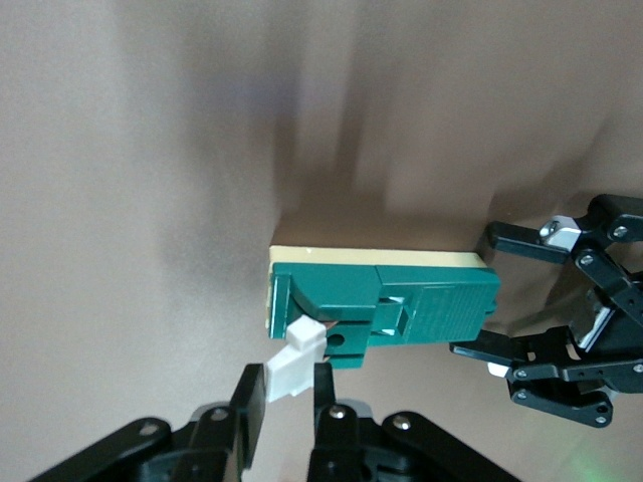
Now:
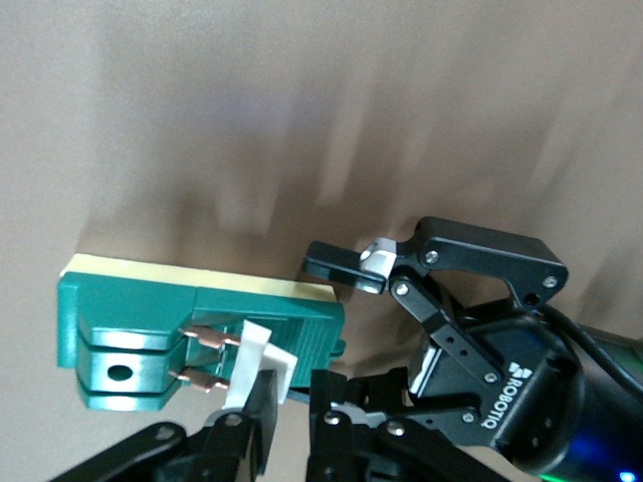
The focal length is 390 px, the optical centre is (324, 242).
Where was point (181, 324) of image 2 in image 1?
[377, 299]
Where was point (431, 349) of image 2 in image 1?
[605, 310]
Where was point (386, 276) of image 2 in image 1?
[569, 249]
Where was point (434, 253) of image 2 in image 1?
[623, 228]
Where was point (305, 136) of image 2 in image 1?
[464, 123]
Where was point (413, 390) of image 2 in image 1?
[582, 345]
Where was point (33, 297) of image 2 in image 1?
[236, 283]
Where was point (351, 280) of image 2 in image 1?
[537, 255]
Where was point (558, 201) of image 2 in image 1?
out of view
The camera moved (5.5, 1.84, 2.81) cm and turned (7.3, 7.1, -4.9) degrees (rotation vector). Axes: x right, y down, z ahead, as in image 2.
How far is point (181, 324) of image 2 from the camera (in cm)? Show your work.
Match in image 1: (377, 299)
Lens distortion: small
With the camera's turn undone = (377, 299) rotated by (-7.3, -7.1, 4.9) degrees = (322, 353)
Disparity in x = 322 - 181 = 141 px
Pixels from centre = 322 - 324 = -2 px
Depth = (focal length * move right - pixels from centre * move ahead) / disparity = (390 * 5.5 - (-2) * 2.81) / 141 = (2145 - (-5.62)) / 141 = 2150.62 / 141 = 15.3 cm
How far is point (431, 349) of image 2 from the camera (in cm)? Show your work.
Match in image 1: (605, 310)
Lens distortion: small
With the camera's turn undone = (605, 310) rotated by (-7.3, -7.1, 4.9) degrees = (537, 376)
Disparity in x = 537 - 431 = 106 px
Pixels from centre = 537 - 324 = 213 px
Depth = (focal length * move right - pixels from centre * move ahead) / disparity = (390 * 5.5 - 213 * 2.81) / 106 = (2145 - 598.53) / 106 = 1546.47 / 106 = 14.6 cm
